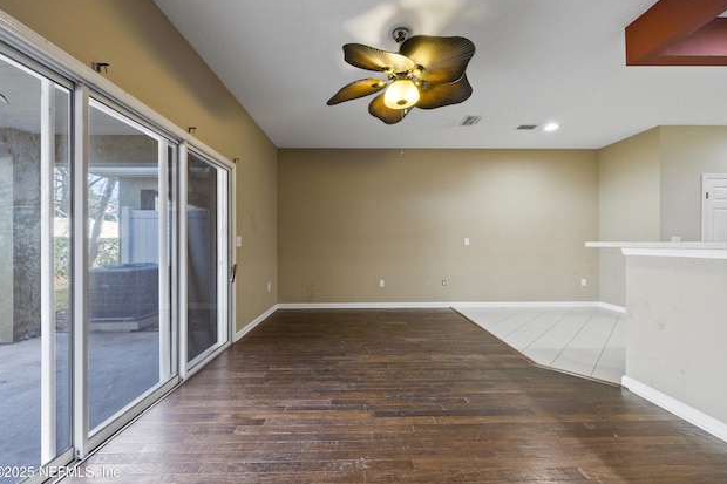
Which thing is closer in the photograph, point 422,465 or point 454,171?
point 422,465

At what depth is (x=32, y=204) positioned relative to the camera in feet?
4.80

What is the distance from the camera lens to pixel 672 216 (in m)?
4.36

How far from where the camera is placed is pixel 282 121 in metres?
4.24

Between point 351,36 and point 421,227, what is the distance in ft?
11.4

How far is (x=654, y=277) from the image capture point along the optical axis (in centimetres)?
217

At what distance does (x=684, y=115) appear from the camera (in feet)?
13.2

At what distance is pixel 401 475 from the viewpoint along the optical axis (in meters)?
1.50

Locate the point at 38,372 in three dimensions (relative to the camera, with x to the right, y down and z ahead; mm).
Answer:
(-1501, 602, 1508)

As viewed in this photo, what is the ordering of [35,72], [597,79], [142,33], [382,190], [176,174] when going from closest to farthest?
[35,72]
[142,33]
[176,174]
[597,79]
[382,190]

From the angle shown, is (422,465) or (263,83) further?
(263,83)

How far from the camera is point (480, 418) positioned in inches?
77.8

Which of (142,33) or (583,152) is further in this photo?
(583,152)

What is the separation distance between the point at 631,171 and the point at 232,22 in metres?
5.59

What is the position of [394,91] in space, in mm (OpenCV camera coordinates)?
(222, -1061, 2299)

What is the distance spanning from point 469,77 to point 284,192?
3419 mm

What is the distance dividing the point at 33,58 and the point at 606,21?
11.1ft

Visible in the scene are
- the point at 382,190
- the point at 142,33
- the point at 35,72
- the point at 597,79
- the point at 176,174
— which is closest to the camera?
the point at 35,72

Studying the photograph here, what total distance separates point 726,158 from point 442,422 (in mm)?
5599

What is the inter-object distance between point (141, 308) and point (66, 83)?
4.59 feet

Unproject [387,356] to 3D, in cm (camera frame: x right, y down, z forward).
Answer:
(23, 109, 306)

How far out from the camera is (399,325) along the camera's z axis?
4.28 metres

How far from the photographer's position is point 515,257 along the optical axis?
555 centimetres
